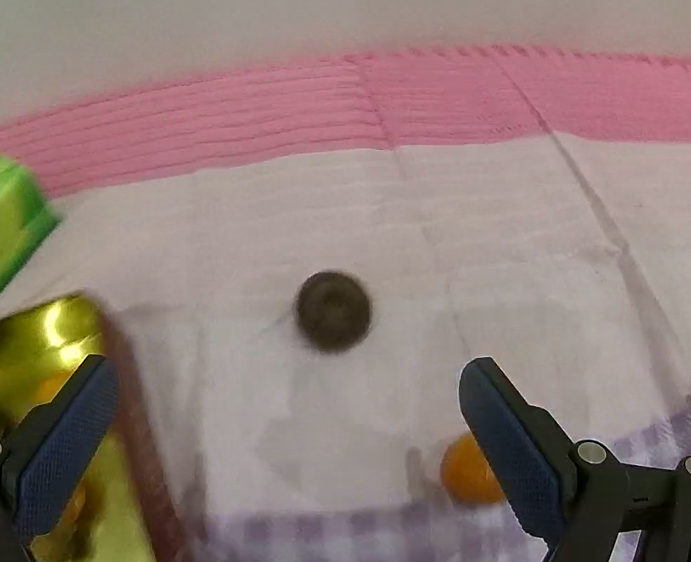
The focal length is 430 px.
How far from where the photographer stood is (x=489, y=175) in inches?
12.20

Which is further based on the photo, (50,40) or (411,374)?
(50,40)

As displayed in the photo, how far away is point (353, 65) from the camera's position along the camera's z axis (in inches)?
15.34

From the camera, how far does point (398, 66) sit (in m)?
0.388

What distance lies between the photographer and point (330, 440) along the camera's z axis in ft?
0.698

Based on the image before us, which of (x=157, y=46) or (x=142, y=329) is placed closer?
(x=142, y=329)

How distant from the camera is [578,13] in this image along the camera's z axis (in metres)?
0.375

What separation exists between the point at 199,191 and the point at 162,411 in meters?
0.165

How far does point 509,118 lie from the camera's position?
1.141 ft

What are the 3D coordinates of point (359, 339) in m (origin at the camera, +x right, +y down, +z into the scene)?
(0.008, 0.033, 0.243)

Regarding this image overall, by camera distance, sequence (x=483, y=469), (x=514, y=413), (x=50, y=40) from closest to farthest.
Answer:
(x=514, y=413), (x=483, y=469), (x=50, y=40)

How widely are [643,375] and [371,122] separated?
0.282 meters

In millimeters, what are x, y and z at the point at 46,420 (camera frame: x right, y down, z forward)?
(-60, 31, 70)

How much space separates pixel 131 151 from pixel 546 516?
0.380 m

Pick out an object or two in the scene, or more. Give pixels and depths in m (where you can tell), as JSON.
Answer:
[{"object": "dark brown round fruit", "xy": [333, 310], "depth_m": 0.225}, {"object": "gold box", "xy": [5, 429]}, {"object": "orange fruit", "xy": [468, 471], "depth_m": 0.179}]

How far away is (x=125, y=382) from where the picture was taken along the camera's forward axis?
19.8 centimetres

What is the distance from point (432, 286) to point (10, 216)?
0.979 feet

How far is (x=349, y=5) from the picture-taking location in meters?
0.356
